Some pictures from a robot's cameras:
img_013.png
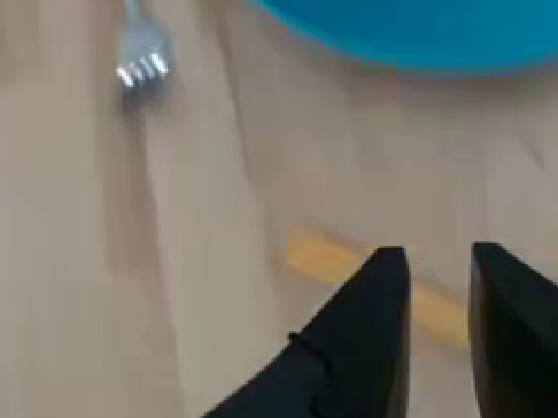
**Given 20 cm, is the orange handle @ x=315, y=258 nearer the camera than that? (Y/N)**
N.

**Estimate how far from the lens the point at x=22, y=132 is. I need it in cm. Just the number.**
36.1

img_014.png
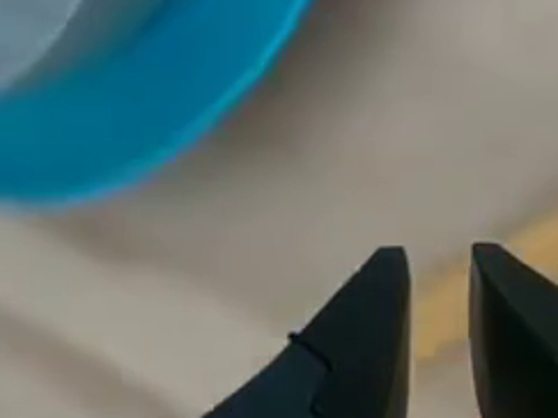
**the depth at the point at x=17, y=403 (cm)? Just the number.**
30.7

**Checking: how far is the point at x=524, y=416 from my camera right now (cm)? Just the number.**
7.8

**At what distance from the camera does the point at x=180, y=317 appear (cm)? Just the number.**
26.1

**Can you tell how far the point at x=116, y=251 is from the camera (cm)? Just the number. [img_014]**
27.2

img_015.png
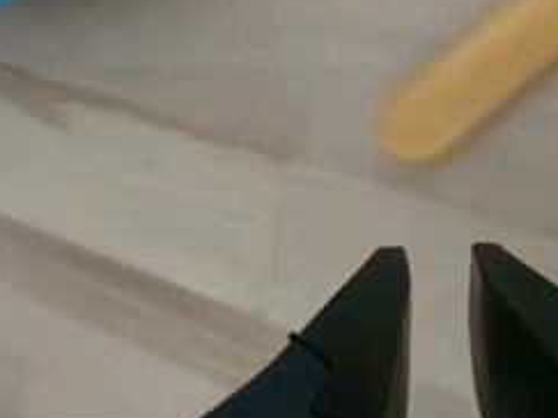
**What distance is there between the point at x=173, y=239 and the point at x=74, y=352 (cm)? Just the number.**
5.7

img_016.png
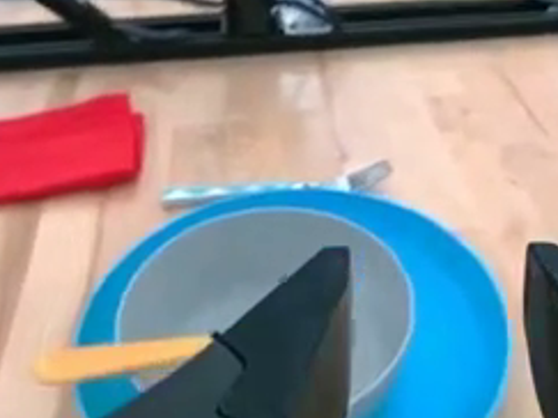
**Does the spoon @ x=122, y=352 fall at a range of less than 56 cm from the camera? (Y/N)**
Y.

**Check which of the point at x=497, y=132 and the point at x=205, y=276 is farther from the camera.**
point at x=497, y=132

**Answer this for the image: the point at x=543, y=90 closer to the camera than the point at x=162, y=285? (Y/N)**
N.

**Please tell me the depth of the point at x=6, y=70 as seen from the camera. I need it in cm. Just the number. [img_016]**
76.3

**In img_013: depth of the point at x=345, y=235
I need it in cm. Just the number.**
30.1

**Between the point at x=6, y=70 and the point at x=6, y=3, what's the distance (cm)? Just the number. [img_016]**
14.6

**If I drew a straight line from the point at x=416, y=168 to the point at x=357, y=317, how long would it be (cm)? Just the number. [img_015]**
10.0

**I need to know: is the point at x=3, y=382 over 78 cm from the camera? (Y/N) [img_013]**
N.

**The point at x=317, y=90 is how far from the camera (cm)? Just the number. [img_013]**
31.1

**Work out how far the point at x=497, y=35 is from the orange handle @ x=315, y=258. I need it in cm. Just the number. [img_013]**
11.1

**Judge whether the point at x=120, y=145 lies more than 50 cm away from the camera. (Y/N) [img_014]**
N.

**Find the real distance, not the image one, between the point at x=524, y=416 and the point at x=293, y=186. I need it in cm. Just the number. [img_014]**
15.9

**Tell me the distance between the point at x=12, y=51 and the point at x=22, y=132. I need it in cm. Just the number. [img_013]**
4.2

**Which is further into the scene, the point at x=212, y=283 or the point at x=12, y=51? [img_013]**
point at x=12, y=51

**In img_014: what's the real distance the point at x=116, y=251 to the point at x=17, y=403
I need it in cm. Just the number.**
8.2

